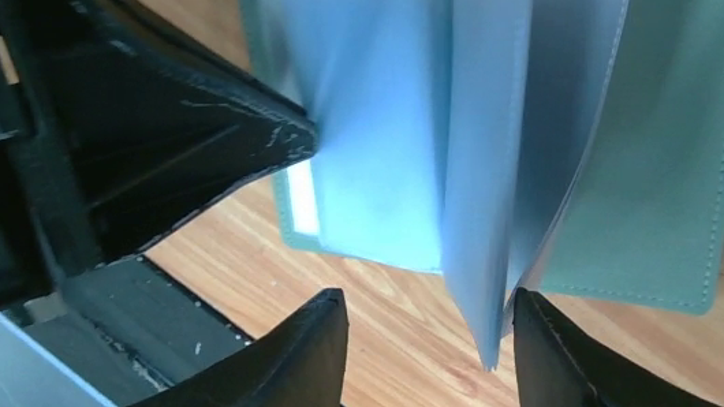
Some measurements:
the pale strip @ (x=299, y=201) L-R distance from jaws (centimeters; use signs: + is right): -4.9
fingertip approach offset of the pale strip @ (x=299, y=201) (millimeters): 71
